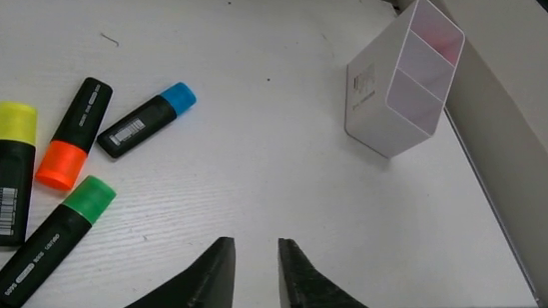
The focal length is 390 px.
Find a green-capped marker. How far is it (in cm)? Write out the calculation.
Position in the image: (53, 241)
Opposite edges: (36, 230), (65, 256)
Apparent span = √((65 − 36)² + (256 − 230)²) = 39 px
True span ≈ 2.6 cm
Depth = focal length × true span ÷ apparent span = 390 × 2.6 ÷ 39 = 26.0 cm
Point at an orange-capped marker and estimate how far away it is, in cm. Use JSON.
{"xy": [64, 159], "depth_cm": 28.7}
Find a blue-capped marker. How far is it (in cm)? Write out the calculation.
Position in the image: (164, 107)
Opposite edges: (139, 108), (155, 132)
Apparent span = √((155 − 139)² + (132 − 108)²) = 29 px
True span ≈ 2.5 cm
Depth = focal length × true span ÷ apparent span = 390 × 2.5 ÷ 29 = 33.6 cm
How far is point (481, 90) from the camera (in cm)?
72.9
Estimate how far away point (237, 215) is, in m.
0.375
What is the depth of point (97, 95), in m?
0.323
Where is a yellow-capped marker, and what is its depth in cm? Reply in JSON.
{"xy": [11, 156], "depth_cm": 26.7}
